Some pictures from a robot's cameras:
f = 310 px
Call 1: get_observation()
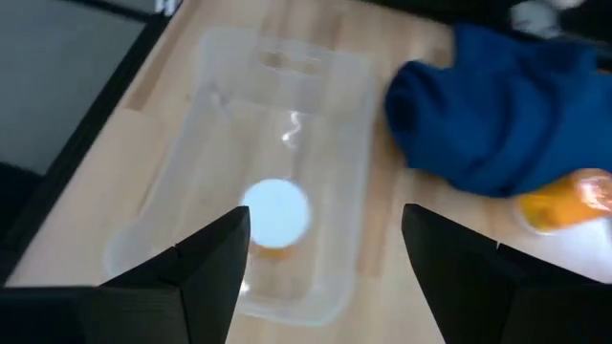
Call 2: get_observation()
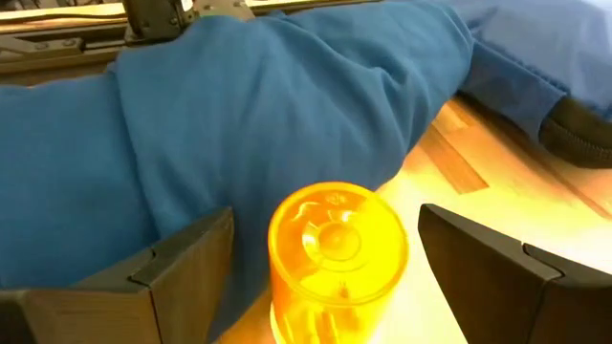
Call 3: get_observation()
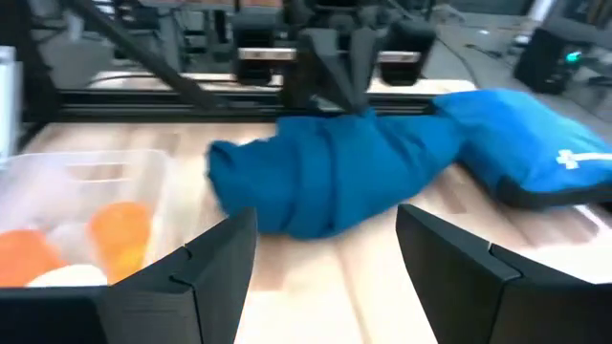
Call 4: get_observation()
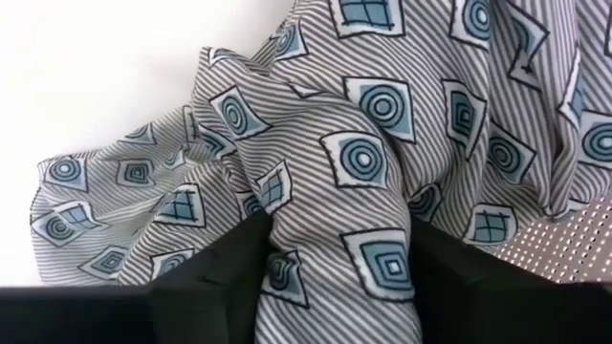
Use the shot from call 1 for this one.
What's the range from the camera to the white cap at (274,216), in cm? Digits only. 20.5
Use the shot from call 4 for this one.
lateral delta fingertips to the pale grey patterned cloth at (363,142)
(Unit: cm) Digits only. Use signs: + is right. 0.4
